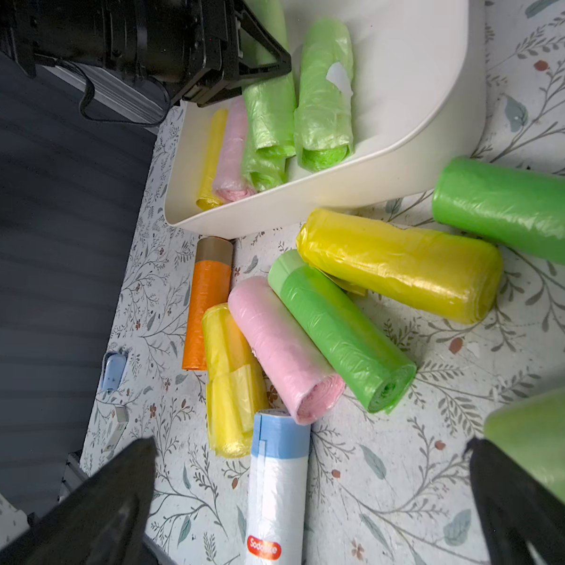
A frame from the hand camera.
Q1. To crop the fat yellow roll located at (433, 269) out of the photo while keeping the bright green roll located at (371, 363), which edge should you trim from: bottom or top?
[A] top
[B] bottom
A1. A

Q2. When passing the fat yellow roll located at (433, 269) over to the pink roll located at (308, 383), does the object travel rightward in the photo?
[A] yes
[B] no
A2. B

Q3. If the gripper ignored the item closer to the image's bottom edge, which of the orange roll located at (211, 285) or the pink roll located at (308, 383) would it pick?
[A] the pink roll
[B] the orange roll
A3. B

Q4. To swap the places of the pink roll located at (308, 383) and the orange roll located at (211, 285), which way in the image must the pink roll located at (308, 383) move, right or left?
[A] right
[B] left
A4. B

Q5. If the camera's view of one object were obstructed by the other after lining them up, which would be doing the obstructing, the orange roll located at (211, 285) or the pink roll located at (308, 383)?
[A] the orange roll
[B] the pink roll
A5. B

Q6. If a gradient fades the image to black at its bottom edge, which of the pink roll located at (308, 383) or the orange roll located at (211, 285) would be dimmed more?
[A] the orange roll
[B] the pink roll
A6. B

